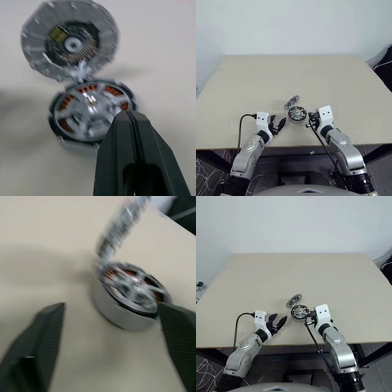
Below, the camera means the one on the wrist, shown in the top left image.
i need the depth for the spoked rotor at pixel 89,109
In mm, please. Roughly is fine.
It's about 164 millimetres away.
If I drew a straight line from the spot at 41,15 to the spoked rotor at pixel 89,109, how long would it be, in mm? Roughly is fine.
It's about 96 millimetres.
how far away is the spot at 50,47 from the camera in this shot
In mm, please. Roughly is fine.
I'd estimate 167 millimetres.
How far is the spot at 66,55 located from the spot at 50,47, in mm? Roughly is fine.
Somewhere around 18 millimetres.
